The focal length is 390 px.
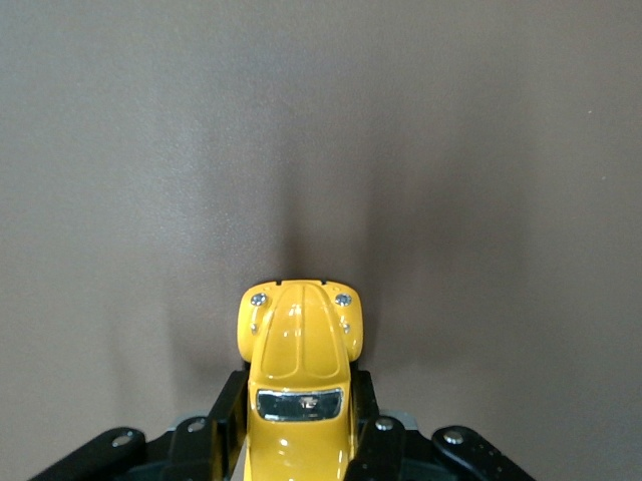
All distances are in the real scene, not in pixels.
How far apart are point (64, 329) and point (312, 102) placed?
0.13m

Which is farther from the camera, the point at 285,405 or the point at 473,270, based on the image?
the point at 473,270

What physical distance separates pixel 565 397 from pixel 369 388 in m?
0.09

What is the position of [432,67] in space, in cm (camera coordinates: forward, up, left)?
(14.7, 6.7, -4.1)

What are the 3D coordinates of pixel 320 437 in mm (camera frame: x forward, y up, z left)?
(128, -64, 1)

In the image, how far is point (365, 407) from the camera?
13.0cm

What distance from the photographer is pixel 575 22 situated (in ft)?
0.48

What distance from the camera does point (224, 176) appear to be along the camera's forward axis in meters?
0.15

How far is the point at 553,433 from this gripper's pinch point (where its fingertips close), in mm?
114

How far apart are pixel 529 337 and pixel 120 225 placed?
17.2 cm

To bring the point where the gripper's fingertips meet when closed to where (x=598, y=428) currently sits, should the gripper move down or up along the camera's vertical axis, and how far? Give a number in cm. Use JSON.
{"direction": "down", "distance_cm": 2.0}

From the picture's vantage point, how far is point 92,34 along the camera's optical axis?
5.45 inches

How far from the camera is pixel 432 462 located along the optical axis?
0.344 feet

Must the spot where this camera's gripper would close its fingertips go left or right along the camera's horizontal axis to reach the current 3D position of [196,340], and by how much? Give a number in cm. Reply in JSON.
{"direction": "left", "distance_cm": 4.1}

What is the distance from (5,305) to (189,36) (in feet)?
0.41

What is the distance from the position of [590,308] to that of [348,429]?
11.5 centimetres

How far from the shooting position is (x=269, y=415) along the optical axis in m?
0.13

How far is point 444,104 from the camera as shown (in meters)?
0.15

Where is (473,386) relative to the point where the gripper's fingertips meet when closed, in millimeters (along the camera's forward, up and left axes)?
(1, 2, -75)

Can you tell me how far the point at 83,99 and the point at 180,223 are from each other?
5.6 centimetres

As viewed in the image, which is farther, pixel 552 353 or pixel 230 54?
pixel 552 353

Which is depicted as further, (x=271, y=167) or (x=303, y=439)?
(x=271, y=167)

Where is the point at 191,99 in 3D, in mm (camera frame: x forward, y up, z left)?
(143, 54, 49)

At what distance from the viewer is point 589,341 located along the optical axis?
0.544ft

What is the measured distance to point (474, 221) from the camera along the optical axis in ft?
0.51
